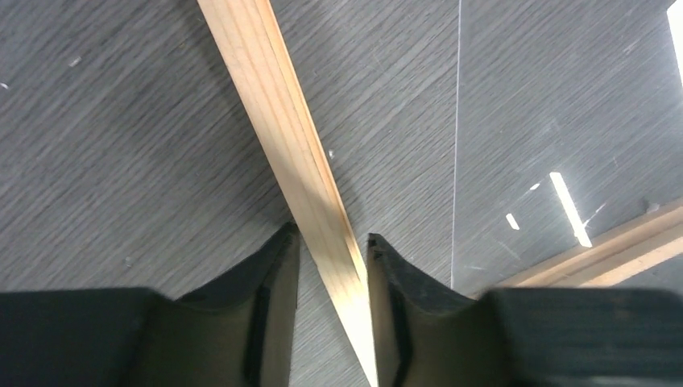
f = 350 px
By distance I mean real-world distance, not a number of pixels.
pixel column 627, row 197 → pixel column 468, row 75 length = 0.14 metres.
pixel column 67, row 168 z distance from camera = 0.12 metres.
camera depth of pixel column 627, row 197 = 0.21 metres.
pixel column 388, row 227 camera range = 0.17 metres.
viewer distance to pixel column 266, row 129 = 0.12 metres.
